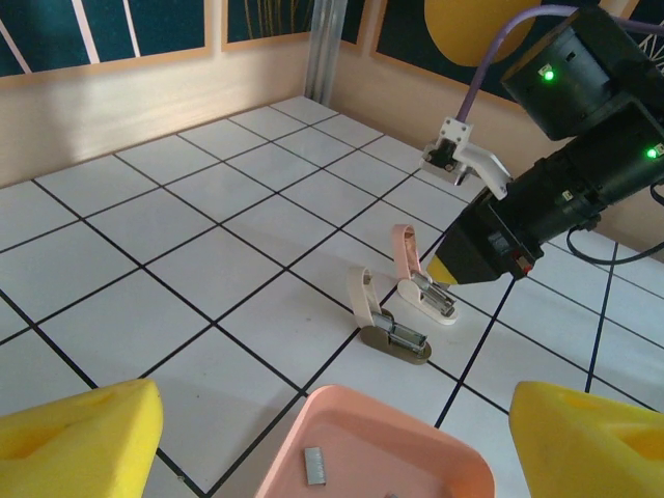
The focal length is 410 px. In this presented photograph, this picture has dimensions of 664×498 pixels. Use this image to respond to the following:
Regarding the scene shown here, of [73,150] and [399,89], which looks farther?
[399,89]

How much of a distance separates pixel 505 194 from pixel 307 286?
20.3cm

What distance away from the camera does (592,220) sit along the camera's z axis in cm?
30.5

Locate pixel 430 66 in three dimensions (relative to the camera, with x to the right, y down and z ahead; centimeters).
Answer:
(17.2, -31.8, 70.3)

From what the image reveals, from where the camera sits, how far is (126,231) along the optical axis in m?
0.43

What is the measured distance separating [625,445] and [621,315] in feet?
1.64

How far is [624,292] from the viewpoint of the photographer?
1.654ft

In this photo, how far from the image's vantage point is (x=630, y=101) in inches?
10.01

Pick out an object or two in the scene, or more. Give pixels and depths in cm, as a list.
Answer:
- staples (313, 465): 28.1 cm
- pink tray (358, 408): 29.3 cm

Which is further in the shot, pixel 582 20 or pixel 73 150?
pixel 73 150

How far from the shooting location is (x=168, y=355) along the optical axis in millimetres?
331

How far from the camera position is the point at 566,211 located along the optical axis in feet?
0.98

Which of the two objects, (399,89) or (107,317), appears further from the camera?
(399,89)

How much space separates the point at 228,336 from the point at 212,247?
4.65 inches

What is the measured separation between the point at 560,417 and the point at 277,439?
0.846 ft

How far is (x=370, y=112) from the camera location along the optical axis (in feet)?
2.63

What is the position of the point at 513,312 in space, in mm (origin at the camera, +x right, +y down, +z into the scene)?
(197, 66, 441)

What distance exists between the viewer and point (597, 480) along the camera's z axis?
6.5cm
